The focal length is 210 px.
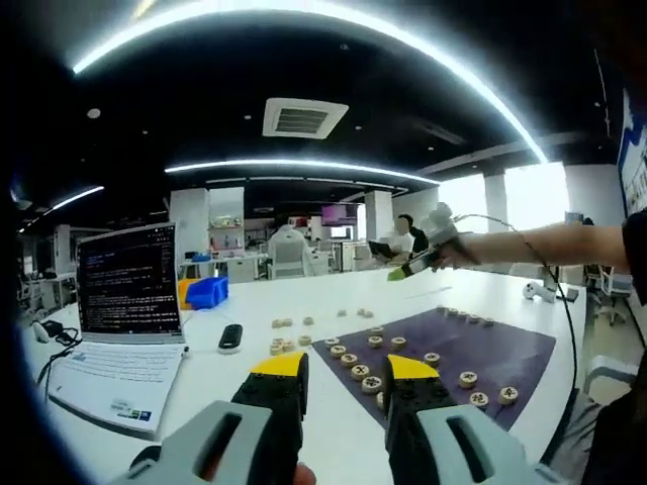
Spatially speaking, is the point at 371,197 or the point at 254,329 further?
the point at 371,197

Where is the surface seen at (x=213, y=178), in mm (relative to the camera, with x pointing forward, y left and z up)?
(4255, 3027, 1989)

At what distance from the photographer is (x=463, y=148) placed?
332.5 cm

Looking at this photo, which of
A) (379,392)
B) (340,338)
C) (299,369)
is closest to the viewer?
(299,369)

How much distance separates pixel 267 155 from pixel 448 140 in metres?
3.371

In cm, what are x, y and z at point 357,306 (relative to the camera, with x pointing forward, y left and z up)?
(63.8, -5.7, -14.1)

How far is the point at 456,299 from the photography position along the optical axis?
0.624m

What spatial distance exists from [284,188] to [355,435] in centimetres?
616.7

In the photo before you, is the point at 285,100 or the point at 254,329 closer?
the point at 254,329

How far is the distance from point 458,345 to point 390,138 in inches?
147.63

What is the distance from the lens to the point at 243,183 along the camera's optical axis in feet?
16.086

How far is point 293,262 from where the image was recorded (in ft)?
9.427

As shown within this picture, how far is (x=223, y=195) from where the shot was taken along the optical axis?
3.619 m

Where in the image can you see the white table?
(202,404)

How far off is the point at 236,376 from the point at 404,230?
107.00 inches

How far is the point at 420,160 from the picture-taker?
13.800ft

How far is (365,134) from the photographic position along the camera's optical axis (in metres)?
3.075

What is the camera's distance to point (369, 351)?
14.37 inches
